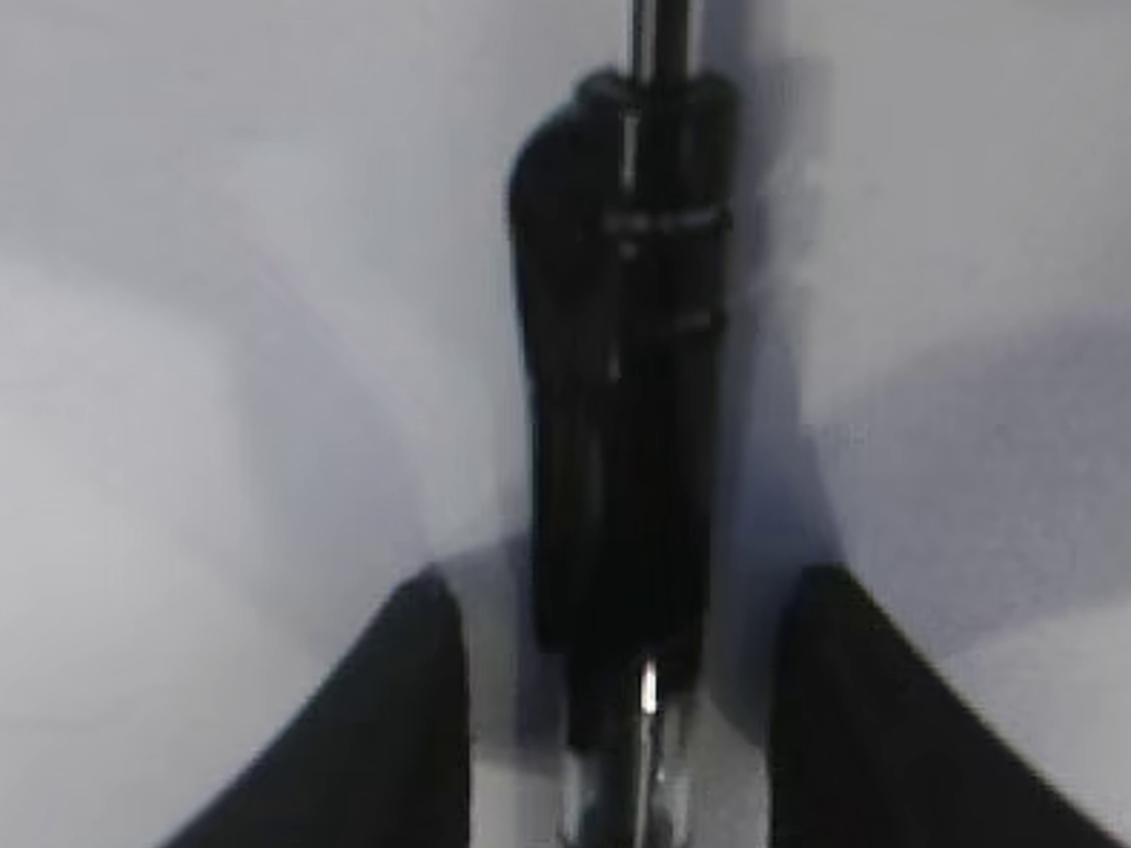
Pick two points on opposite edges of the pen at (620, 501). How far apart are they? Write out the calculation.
Actual size: about 1.3 cm
Edges: (534, 496), (711, 507)
Size in the image = sqrt((711 - 534)^2 + (507 - 496)^2) = 177 px
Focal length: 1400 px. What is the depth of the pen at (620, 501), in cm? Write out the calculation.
Distance from the camera = focal length * actual size / size in the image = 1400 * 1.3 / 177 = 10.3 cm
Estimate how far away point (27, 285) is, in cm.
10.9
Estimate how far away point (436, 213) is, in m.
0.104
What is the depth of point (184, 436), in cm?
11.4
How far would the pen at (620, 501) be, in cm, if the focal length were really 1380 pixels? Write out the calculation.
Distance from the camera = focal length * actual size / size in the image = 1380 * 1.3 / 177 = 10.1 cm
